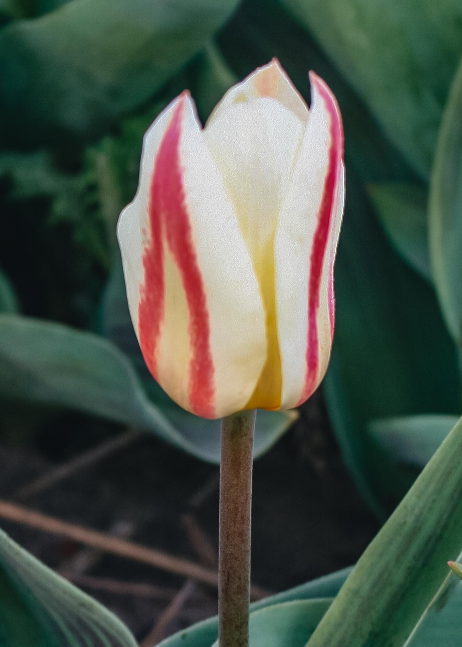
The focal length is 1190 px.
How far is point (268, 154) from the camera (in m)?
0.214
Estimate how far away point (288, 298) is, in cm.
21.7
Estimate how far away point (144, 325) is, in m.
0.229
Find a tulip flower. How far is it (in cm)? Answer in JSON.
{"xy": [237, 246], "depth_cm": 21.1}
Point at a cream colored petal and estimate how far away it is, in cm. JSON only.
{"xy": [309, 249], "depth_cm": 21.7}
